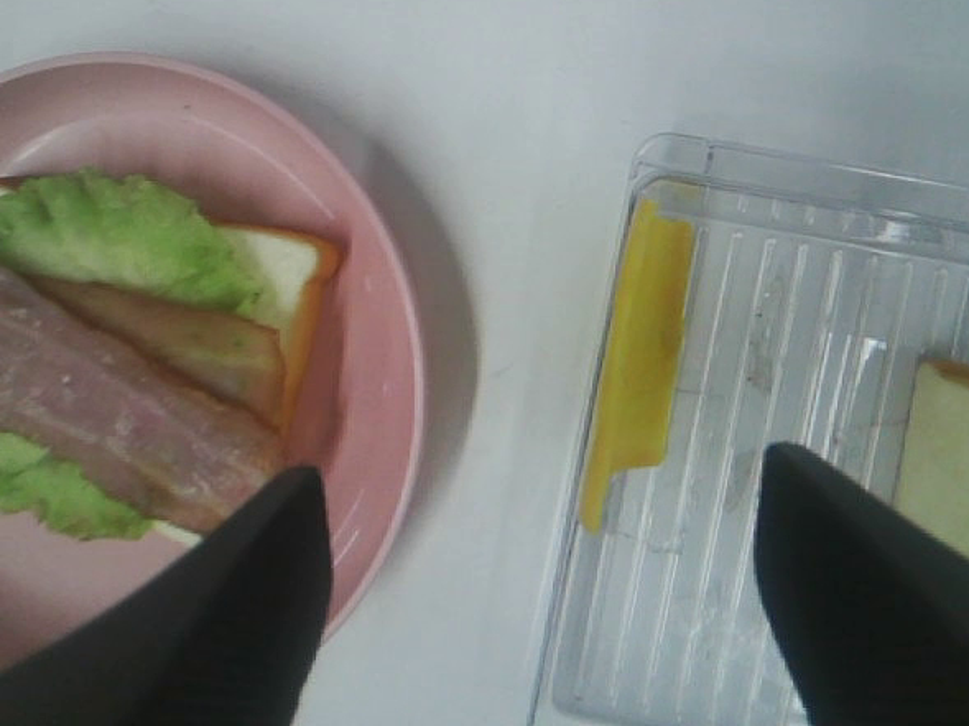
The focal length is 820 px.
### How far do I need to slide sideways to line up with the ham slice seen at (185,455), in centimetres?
It comes to 10.2 cm to the left.

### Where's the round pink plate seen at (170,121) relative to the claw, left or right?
Left, I think.

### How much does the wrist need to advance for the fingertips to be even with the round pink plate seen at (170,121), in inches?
That'd be 7.2 in.

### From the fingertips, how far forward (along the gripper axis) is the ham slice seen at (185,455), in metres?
Approximately 0.120 m.

